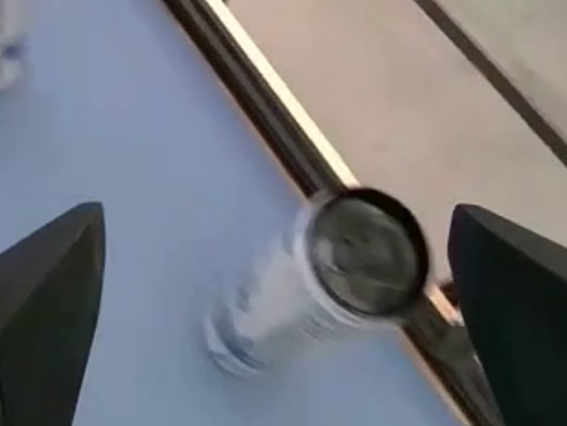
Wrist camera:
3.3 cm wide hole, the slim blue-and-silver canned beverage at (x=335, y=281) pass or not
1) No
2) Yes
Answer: 1) No
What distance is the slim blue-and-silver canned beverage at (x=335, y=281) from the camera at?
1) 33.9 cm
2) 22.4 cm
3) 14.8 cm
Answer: 2) 22.4 cm
